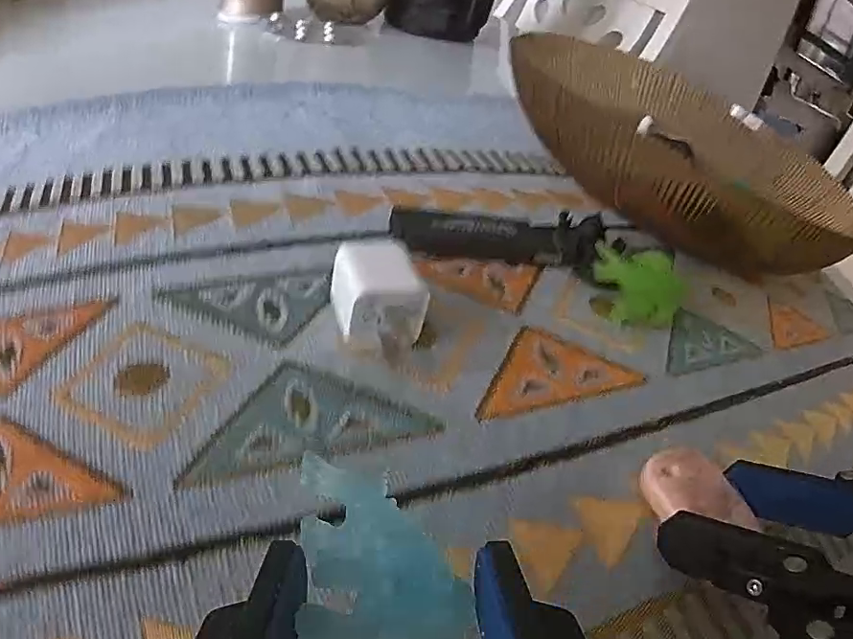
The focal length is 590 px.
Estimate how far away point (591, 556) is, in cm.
16.7
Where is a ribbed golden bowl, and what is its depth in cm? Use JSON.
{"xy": [670, 168], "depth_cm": 23.1}
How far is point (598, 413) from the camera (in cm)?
20.8
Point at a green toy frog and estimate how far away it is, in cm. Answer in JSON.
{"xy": [642, 285], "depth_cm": 23.3}
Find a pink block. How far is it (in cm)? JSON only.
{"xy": [684, 486], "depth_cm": 17.4}
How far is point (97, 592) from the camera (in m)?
0.132
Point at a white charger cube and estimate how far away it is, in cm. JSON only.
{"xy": [378, 298], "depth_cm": 19.1}
